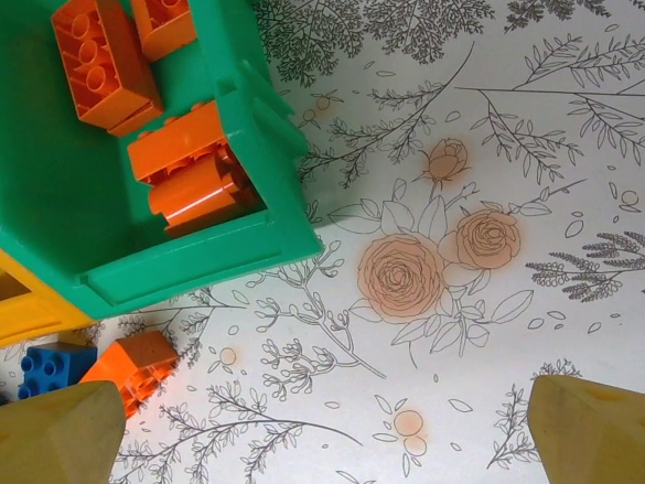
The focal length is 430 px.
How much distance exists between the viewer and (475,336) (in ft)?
0.611

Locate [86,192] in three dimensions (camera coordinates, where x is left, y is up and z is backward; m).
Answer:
(0.118, 0.025, -0.212)

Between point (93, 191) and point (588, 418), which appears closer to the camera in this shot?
point (588, 418)

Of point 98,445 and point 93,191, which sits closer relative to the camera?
point 98,445

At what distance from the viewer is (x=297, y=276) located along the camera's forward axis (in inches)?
8.37

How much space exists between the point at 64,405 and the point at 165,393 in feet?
0.545

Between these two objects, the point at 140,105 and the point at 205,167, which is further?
the point at 140,105

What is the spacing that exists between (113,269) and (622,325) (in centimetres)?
21.3

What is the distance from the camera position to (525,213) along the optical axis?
183 mm

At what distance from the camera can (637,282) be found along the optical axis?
0.169 m

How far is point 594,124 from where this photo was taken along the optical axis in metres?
0.177

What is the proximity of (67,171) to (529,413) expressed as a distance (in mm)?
214

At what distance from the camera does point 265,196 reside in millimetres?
158

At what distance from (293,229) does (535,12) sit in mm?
143

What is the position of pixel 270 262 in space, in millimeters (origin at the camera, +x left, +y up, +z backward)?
(22, -9, -183)

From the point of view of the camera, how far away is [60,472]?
0.074 metres

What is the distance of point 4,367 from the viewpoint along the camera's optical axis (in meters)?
0.268

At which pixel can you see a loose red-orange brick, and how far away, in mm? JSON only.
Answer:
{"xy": [130, 369], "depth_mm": 202}

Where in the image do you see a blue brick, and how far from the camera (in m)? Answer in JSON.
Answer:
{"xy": [58, 365], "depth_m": 0.228}
